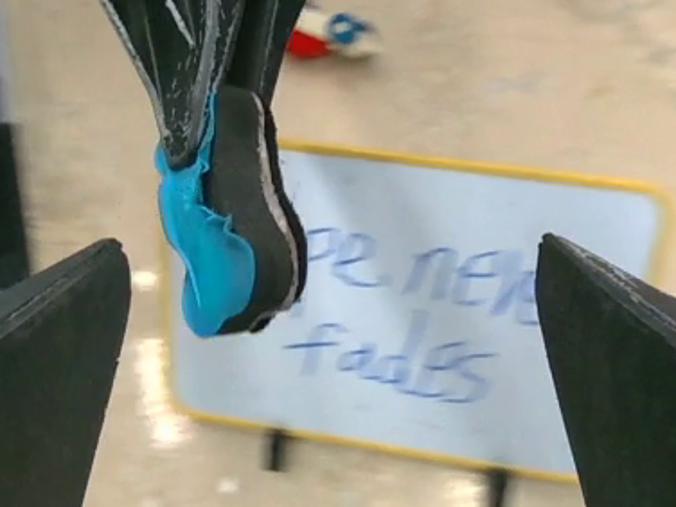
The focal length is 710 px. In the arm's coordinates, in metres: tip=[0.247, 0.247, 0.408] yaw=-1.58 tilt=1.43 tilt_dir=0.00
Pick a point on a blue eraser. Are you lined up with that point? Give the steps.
Blue eraser: pixel (216, 254)
Spot straight below the gripper: (351, 497)
Error right in the image ≈ -0.031 m
Error up in the image ≈ 0.017 m
Image right, in the arm's axes = (cos(yaw), sin(yaw)) = (cos(-1.58), sin(-1.58)) = (-0.009, -1.000)
Image up, in the arm's axes = (-sin(yaw), cos(yaw)) = (1.000, -0.009)
Move = error right × image right + error up × image up = -0.031 × (-0.009, -1.000) + 0.017 × (1.000, -0.009) = (0.017, 0.031) m
New position = tip + move = (0.247, 0.247) + (0.017, 0.031) = (0.264, 0.278) m
Distance to move = √(0.017² + 0.031²) = 0.035 m
Lined up (within 0.02 m)? 0.035 ≥ 0.02, so no
